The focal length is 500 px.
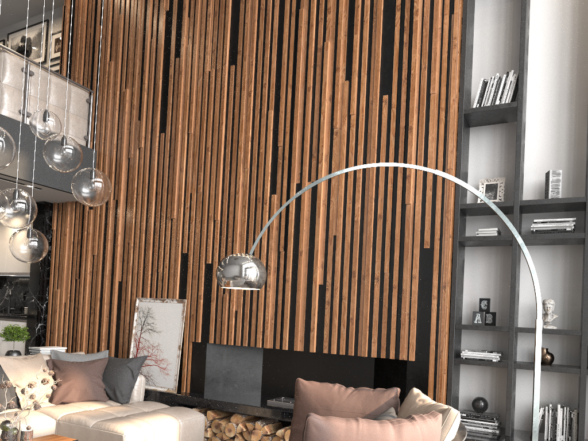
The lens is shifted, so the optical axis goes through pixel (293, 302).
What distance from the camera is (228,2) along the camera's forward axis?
532cm

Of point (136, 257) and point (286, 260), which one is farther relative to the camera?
point (136, 257)

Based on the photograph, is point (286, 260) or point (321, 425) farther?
point (286, 260)

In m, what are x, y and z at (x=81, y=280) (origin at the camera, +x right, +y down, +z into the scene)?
(-2.63, -0.27, 6.21)

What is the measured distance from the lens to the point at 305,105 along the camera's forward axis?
4.86 m

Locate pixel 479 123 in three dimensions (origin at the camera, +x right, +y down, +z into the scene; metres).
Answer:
(1.65, -1.60, 4.48)

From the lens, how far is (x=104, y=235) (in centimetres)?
609

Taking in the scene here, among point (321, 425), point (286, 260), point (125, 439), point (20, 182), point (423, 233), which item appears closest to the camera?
point (321, 425)

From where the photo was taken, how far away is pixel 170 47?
573 centimetres

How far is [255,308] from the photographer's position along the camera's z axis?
16.5ft

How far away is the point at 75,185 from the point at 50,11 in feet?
20.5

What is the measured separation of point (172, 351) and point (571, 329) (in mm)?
3787

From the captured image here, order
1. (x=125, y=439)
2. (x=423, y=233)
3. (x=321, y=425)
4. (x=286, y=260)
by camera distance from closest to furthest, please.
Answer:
(x=321, y=425)
(x=125, y=439)
(x=423, y=233)
(x=286, y=260)

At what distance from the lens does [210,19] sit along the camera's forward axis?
5440 millimetres

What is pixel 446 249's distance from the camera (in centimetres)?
415

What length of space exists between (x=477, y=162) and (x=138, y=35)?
4.22 metres

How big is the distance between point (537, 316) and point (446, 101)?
212cm

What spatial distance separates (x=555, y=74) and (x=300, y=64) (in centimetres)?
227

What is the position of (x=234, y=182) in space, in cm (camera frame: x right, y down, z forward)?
(-62, -124, 521)

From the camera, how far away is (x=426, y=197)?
4.25m

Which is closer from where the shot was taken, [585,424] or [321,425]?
[321,425]

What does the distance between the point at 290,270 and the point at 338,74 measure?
74.0 inches

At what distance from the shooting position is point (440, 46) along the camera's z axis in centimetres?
426
